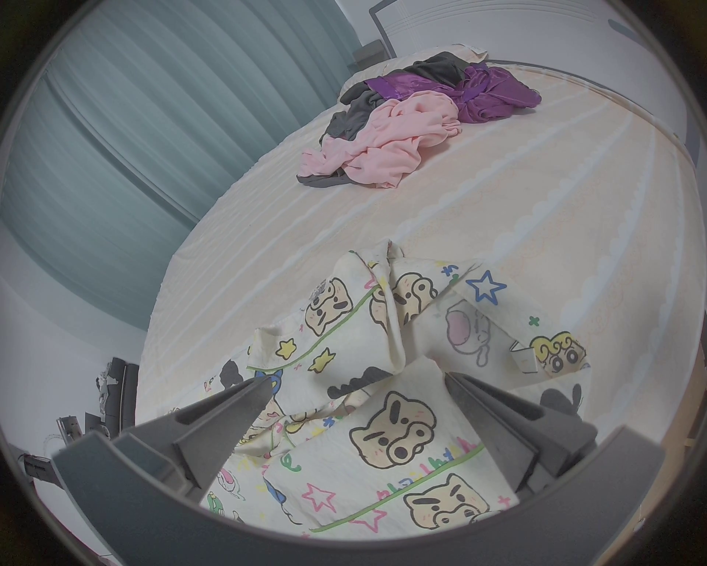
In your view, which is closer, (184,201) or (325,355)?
(325,355)

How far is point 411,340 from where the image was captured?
138 millimetres

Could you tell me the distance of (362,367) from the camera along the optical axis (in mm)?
113

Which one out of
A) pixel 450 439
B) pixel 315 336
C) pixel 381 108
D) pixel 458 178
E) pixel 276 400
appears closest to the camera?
pixel 450 439

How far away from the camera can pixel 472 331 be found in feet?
0.392

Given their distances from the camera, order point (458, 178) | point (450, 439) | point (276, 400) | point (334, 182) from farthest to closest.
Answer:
1. point (334, 182)
2. point (458, 178)
3. point (276, 400)
4. point (450, 439)

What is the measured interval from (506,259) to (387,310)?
10.7 cm

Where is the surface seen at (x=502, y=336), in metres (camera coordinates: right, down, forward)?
(0.102, 0.036, 0.108)

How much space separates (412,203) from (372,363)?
0.570 feet

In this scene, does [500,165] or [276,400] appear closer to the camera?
[276,400]

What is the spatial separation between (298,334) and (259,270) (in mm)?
165

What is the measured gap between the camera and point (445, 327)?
130 millimetres

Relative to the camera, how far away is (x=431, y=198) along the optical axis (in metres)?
0.192

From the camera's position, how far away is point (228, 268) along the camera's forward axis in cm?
35.4

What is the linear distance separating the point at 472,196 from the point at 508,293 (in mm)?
110

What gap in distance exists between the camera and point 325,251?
22.9cm

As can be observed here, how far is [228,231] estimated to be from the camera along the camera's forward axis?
1.592ft

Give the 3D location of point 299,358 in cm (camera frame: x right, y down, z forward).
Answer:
(-4.5, 6.3, 15.0)

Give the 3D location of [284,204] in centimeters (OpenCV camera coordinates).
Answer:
(-14.2, -16.2, 36.2)

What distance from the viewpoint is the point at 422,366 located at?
0.347 ft

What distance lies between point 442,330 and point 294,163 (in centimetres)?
57.8

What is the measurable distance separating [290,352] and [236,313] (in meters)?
0.158

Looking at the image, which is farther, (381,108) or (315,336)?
(381,108)
